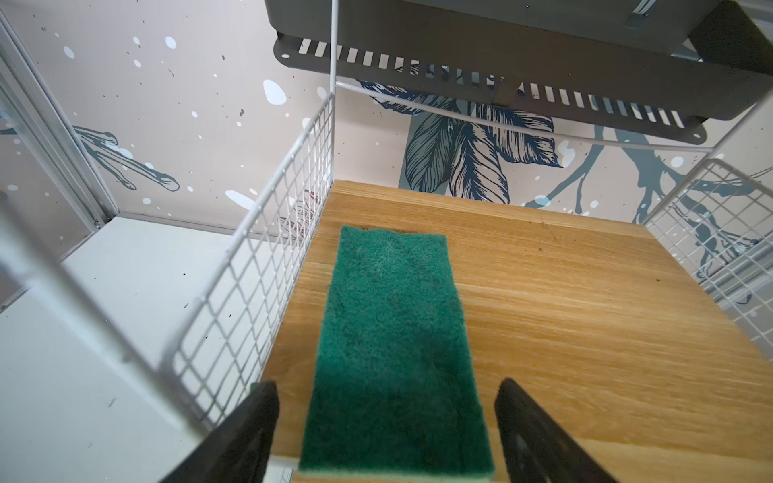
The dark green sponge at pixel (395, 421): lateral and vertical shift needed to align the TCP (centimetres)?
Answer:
Right by 0.5 centimeters and down by 1.9 centimeters
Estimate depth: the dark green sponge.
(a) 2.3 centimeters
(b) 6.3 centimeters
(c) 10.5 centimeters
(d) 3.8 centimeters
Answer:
(c)
